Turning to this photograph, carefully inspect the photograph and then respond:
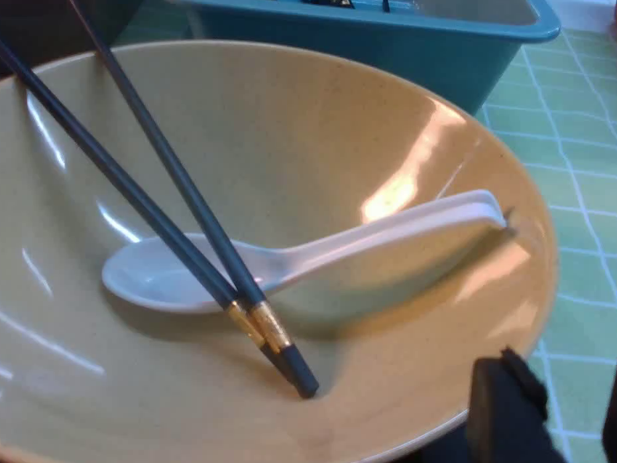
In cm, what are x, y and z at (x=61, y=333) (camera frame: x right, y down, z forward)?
(-9.5, 4.0, 23.9)

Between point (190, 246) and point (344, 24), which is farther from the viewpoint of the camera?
point (344, 24)

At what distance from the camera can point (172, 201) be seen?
28.8cm

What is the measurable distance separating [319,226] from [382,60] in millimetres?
118

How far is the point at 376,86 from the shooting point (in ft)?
0.90

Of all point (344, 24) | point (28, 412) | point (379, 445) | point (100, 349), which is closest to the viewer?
point (379, 445)

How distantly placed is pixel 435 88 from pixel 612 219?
0.13m

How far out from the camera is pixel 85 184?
0.898 ft

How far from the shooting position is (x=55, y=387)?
21.2cm

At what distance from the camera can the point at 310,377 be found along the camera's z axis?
0.781ft

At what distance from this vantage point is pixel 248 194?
0.29 meters

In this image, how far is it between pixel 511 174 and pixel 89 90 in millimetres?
186

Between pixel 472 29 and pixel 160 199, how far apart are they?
185 mm

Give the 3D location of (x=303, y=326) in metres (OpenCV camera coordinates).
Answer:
(-0.002, 0.043, 0.269)

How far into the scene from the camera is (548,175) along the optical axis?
0.38 meters

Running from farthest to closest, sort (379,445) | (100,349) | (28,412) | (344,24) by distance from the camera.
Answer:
(344,24), (100,349), (28,412), (379,445)

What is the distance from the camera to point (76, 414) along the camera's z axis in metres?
0.20

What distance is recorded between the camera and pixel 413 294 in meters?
0.26

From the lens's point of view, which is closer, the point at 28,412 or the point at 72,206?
the point at 28,412

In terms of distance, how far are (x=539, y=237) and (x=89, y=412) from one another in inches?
6.64

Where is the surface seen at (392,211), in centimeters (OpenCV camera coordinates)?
(3.9, -0.9, 27.4)

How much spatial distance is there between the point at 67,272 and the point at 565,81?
40.9 cm

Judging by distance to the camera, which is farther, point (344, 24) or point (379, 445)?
point (344, 24)
